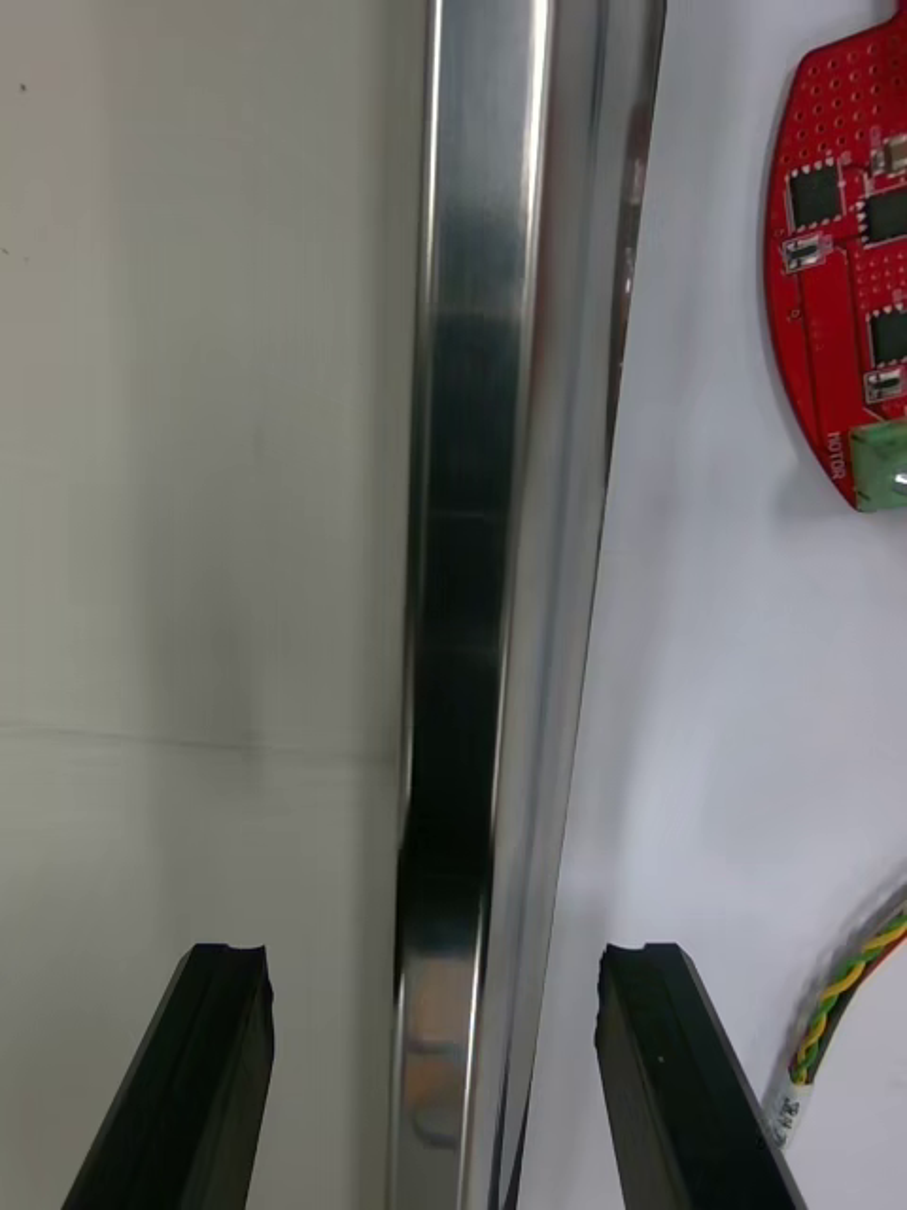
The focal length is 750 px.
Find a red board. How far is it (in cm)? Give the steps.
Pixel: (849, 190)
Edges: (835, 42), (835, 488)
Size in the image = 488 - 42 = 446 px
Real size ≈ 5.0 cm
Depth = focal length × real size / size in the image = 750 × 5.0 / 446 = 8.4 cm
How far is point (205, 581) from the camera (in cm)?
11.1
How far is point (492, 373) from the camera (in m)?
0.07
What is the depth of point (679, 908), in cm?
11.9
